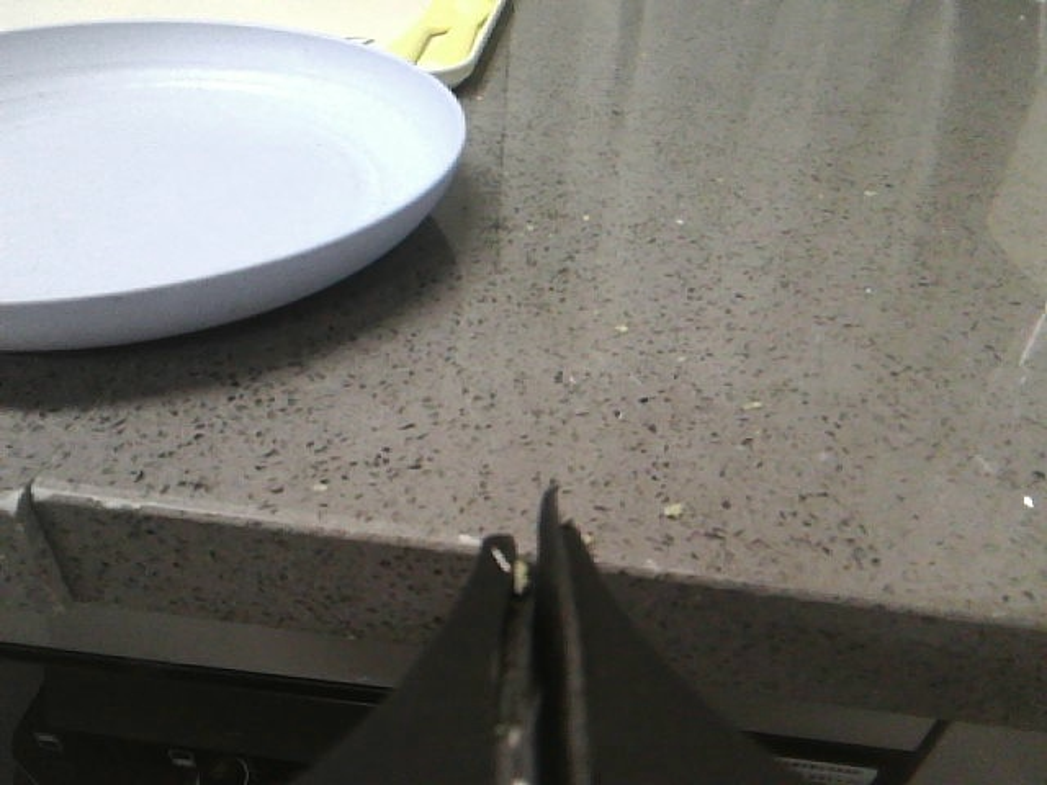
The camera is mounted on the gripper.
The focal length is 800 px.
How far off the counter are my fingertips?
3.6 cm
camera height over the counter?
13.2 cm
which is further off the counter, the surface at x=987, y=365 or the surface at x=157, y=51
the surface at x=157, y=51
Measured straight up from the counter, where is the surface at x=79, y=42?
2.5 cm
